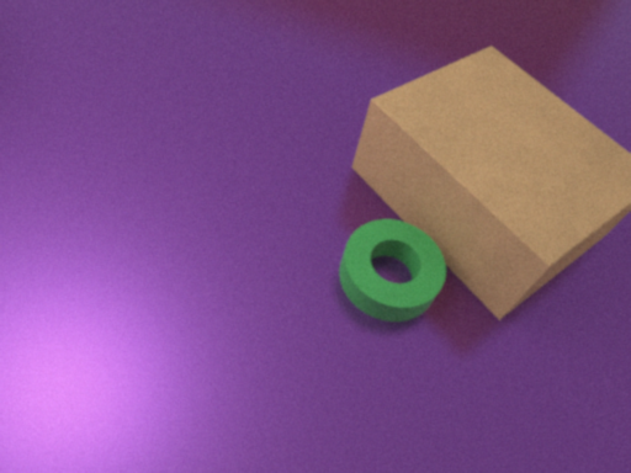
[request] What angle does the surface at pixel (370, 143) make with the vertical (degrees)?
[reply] About 0°.
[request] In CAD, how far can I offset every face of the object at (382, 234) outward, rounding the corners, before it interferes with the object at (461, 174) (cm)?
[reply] About 0.7 cm.
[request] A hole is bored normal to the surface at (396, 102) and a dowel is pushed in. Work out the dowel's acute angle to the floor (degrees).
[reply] About 90°.
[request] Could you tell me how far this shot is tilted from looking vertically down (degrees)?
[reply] About 35°.
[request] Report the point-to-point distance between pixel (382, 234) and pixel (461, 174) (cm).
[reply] About 6.2 cm.
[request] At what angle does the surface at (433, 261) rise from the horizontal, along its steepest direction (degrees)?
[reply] About 0°.
